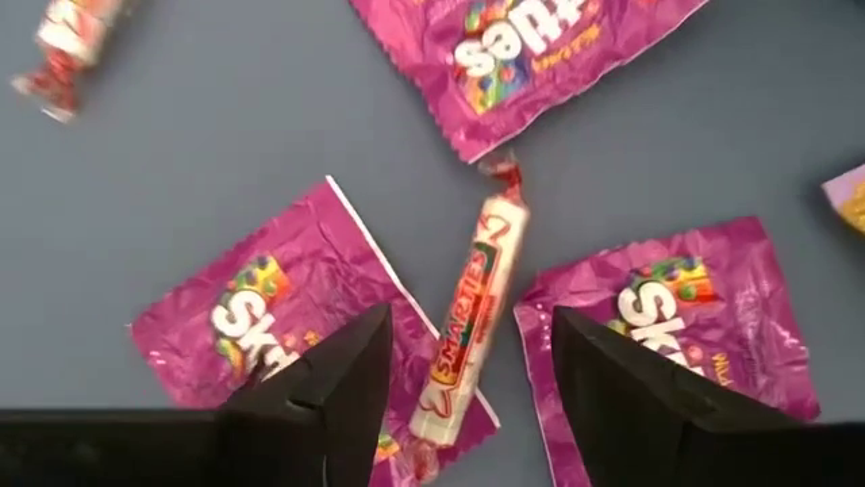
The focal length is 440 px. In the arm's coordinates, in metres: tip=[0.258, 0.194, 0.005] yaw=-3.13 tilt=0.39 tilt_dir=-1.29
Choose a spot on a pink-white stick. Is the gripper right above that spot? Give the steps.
Pink-white stick: pixel (469, 322)
Spot straight below the gripper: (477, 320)
Error right in the image ~ -0.002 m
Error up in the image ~ -0.001 m
Image right, in the arm's axes = (cos(yaw), sin(yaw)) = (cos(-3.13), sin(-3.13)) = (-1.000, -0.012)
Image up, in the arm's axes = (-sin(yaw), cos(yaw)) = (0.012, -1.000)
Move = error right * image right + error up * image up = -0.002 * (-1.000, -0.012) + (-0.001) * (0.012, -1.000) = (0.002, 0.001) m
New position = tip + move = (0.258, 0.194) + (0.002, 0.001) = (0.260, 0.195) m
Length of the move = sqrt(0.002**2 + 0.001**2) = 0.002 m
Lined up (within 0.02 m)? 0.002 < 0.02, so yes
